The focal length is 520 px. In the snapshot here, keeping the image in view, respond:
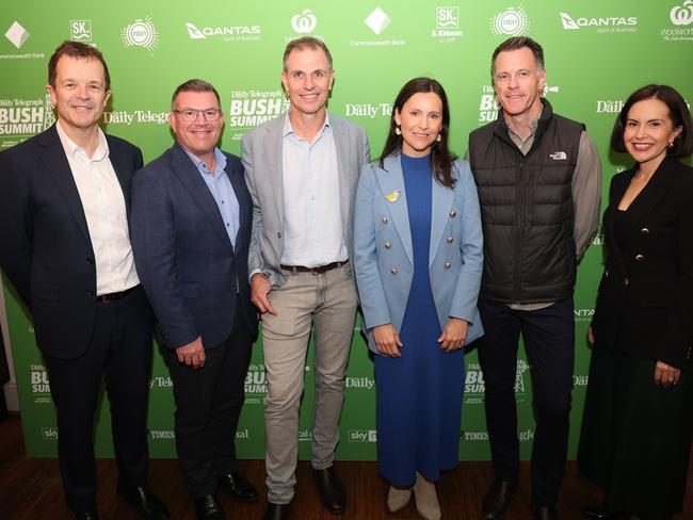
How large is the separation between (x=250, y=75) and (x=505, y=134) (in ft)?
4.80

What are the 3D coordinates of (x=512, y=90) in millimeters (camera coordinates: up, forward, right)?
(780, 2377, 760)

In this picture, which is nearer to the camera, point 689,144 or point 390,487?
point 689,144

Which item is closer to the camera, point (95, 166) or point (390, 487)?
point (95, 166)

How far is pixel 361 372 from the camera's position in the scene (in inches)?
128

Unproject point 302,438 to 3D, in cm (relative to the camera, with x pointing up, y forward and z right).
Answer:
(-114, 331, -28)

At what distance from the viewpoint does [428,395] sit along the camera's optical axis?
254 cm

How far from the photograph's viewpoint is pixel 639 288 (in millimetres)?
2303

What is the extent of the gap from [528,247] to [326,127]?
1.15 metres

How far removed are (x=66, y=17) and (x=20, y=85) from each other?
1.55ft

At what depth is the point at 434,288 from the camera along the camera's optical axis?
7.97 ft

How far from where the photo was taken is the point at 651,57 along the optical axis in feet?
9.43

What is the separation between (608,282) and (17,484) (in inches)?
137

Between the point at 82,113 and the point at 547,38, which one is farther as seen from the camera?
the point at 547,38

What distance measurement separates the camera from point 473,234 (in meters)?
2.42

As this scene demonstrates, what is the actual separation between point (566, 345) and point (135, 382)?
2131mm

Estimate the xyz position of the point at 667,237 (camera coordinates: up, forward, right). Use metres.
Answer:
(0.10, 2.22, 1.38)

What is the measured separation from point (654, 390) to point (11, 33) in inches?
149

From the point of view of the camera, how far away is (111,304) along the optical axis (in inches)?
95.0

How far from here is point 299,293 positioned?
102 inches

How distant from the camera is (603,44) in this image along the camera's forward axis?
286 centimetres
